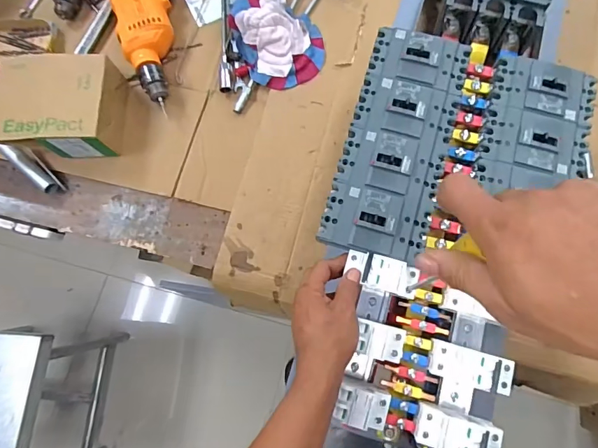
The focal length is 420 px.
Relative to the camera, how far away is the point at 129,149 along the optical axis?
72.6 centimetres

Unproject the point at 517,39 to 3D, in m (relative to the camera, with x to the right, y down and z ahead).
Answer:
(0.330, -0.279, 0.594)

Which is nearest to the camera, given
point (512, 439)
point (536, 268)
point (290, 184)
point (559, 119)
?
point (536, 268)

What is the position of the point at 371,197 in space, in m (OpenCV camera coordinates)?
(0.087, -0.033, 0.493)

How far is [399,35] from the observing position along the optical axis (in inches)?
21.08

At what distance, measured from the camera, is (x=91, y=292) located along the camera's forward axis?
1411mm

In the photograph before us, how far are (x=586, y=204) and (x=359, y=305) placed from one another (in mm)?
354

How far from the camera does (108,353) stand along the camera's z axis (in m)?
1.307

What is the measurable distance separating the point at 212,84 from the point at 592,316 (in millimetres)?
689

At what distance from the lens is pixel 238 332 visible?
1.216m

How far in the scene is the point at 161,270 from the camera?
5.169ft

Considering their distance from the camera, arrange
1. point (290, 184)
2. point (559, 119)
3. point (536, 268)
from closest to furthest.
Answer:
point (536, 268), point (559, 119), point (290, 184)

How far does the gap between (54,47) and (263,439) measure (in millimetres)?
753

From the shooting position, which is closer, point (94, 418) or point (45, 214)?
point (45, 214)

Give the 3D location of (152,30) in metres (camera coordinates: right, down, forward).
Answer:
(-0.242, -0.325, 0.711)

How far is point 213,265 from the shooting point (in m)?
0.678

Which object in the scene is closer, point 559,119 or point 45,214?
point 559,119

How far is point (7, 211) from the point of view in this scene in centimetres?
72.7

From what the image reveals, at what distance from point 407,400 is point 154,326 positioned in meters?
1.076

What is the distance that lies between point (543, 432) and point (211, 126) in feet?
3.961

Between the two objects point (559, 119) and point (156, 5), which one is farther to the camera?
point (156, 5)

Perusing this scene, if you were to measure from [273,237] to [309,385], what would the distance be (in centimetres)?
29.9

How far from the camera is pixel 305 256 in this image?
66.2cm
